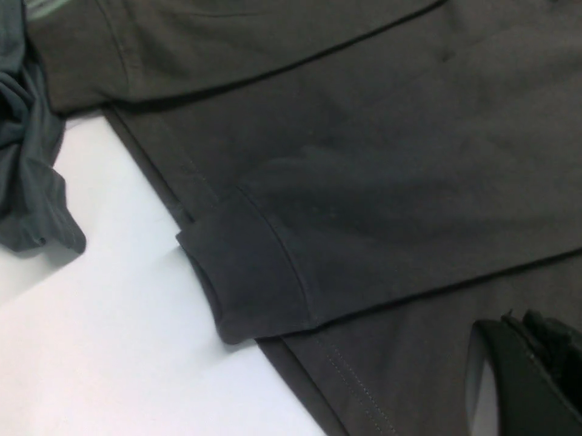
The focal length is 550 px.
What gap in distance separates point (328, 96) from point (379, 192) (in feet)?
0.252

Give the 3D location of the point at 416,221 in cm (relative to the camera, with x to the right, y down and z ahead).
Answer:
(7.8, 0.2, 33.7)

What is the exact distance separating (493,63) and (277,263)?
0.192 meters

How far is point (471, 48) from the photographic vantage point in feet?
1.185

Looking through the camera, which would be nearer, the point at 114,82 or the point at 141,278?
the point at 141,278

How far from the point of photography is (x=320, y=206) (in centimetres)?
34.7

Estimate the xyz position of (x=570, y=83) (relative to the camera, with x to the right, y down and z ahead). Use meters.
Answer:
(0.180, -0.087, 0.350)

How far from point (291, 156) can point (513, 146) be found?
0.142m

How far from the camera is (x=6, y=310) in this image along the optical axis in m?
0.346

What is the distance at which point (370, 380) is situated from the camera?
31.0 cm

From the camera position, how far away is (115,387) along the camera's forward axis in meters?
0.324

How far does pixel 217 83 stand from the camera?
38.3cm

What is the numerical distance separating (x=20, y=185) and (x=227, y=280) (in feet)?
0.479

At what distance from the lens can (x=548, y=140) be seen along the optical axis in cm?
34.3

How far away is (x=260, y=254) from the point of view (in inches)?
13.41

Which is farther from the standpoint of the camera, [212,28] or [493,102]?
[212,28]

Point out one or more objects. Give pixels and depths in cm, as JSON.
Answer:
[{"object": "shirt", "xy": [403, 151], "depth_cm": 35.2}]
